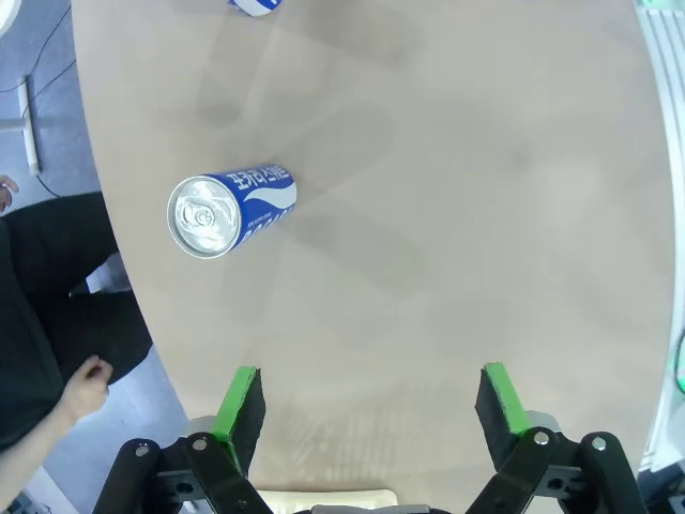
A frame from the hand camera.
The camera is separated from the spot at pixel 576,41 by 10.4in.
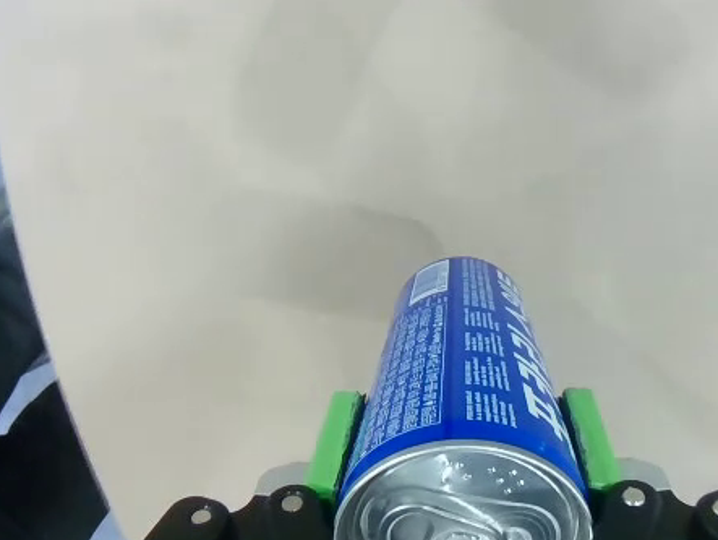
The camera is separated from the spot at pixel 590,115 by 9.8in.
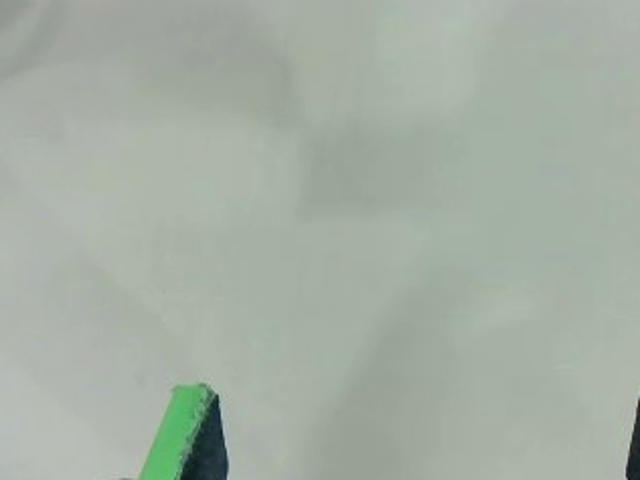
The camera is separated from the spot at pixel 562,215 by 10.7in.
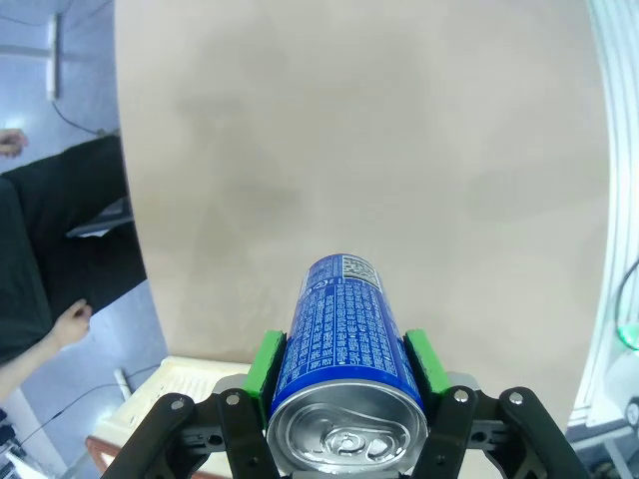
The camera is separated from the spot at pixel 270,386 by 4.4in.
